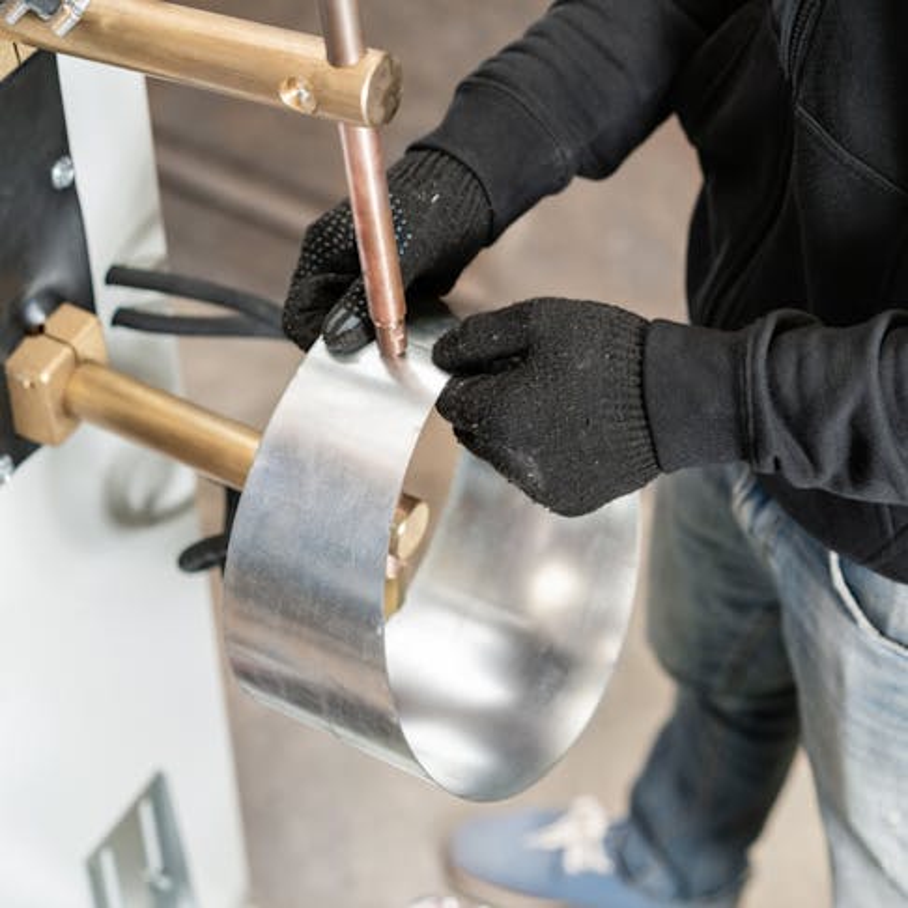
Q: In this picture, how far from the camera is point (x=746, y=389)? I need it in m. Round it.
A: about 1.15 m
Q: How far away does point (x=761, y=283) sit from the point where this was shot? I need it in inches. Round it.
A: about 51 in
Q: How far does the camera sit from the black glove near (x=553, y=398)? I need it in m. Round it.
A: about 1.15 m
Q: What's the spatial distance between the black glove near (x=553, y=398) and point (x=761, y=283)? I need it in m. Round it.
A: about 0.21 m
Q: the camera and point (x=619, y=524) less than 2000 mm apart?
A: yes
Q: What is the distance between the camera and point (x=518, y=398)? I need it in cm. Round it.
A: about 114 cm
